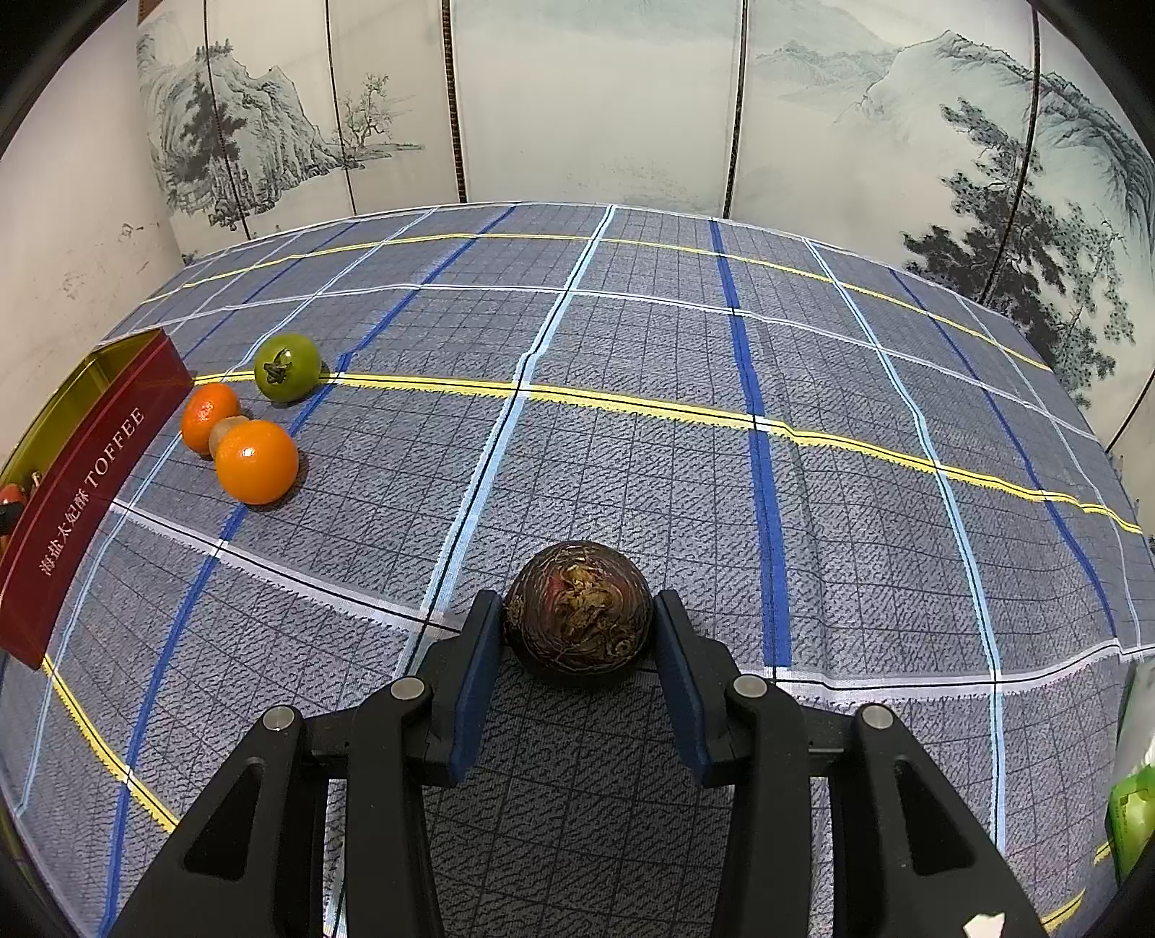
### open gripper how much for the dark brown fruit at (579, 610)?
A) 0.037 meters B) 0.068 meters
A

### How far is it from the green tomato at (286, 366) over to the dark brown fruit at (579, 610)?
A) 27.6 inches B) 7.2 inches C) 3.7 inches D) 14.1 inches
B

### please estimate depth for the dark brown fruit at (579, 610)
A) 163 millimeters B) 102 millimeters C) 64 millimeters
B

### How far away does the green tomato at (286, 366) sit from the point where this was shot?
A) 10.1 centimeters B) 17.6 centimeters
B

